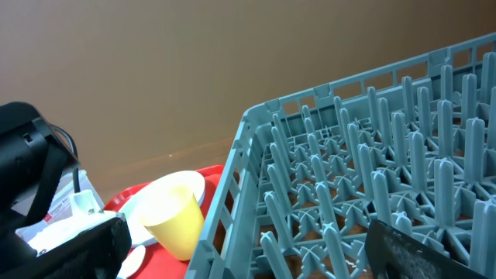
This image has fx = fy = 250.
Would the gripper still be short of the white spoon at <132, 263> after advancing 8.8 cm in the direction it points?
Yes
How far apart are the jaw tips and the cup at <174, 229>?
About 0.236 m
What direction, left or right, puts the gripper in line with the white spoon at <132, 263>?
Left
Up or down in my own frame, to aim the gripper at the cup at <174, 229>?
Down
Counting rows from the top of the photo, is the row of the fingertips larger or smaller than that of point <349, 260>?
Smaller
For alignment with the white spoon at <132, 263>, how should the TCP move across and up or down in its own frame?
Left by 0.165 m / down by 0.243 m
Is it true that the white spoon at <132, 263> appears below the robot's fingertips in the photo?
Yes
